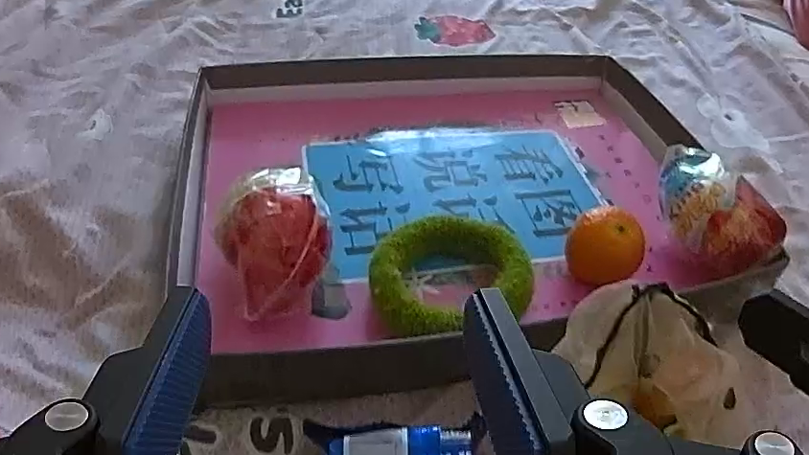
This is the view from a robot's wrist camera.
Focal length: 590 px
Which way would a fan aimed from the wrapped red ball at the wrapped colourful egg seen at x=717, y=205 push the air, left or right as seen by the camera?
right
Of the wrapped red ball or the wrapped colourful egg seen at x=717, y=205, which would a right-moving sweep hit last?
the wrapped colourful egg
